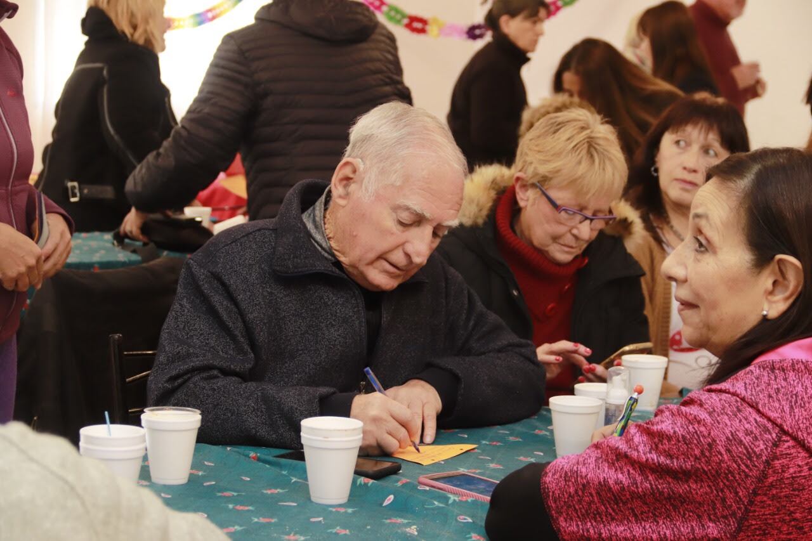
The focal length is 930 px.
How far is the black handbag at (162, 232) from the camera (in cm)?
371.9
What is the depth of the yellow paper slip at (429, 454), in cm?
184.3
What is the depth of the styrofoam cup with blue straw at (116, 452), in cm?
138.4
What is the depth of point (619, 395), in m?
2.004
